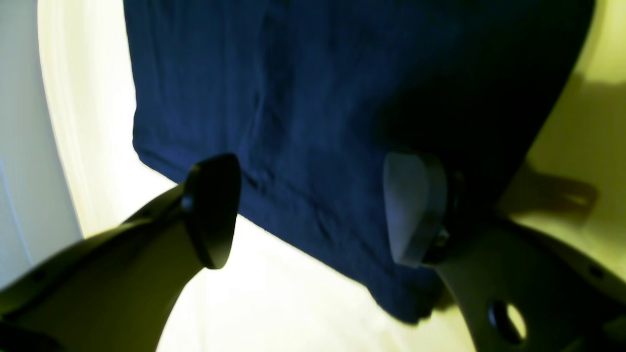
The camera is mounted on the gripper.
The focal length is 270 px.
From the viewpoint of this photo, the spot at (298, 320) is 22.1cm away.
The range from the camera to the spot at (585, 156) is 8.8cm.
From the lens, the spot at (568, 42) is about 8.2cm away.
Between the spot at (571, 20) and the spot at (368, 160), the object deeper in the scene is the spot at (368, 160).
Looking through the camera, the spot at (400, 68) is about 11.2cm away.
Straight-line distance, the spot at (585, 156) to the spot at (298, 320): 21.2cm.
